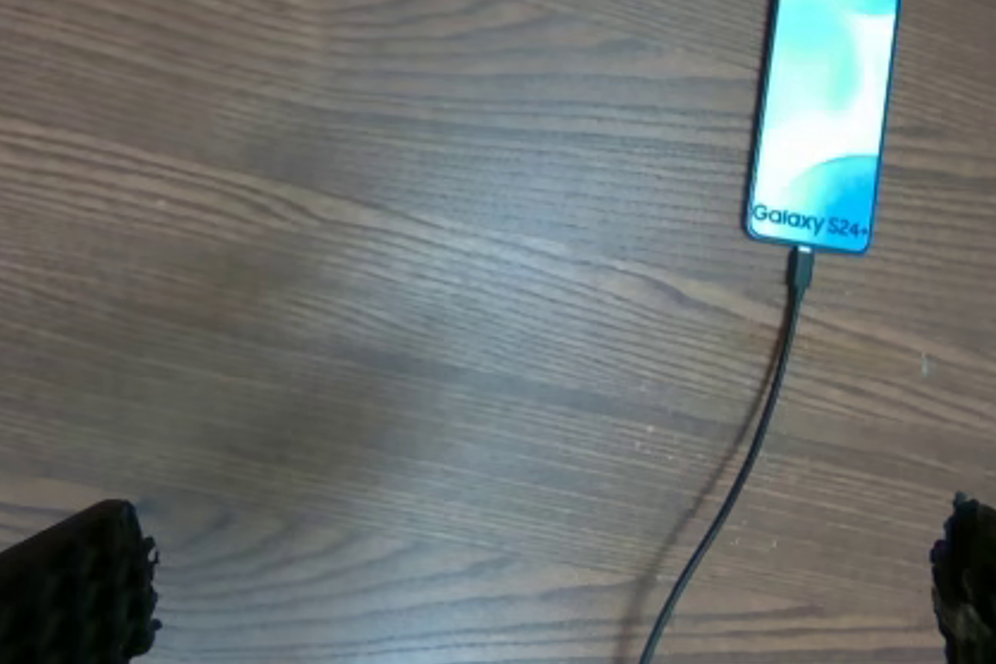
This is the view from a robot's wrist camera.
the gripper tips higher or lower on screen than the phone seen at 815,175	lower
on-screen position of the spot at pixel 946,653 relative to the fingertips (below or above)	below
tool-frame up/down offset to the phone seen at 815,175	down: 6.8 centimetres
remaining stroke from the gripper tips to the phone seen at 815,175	33.8 centimetres
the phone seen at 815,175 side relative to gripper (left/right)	right
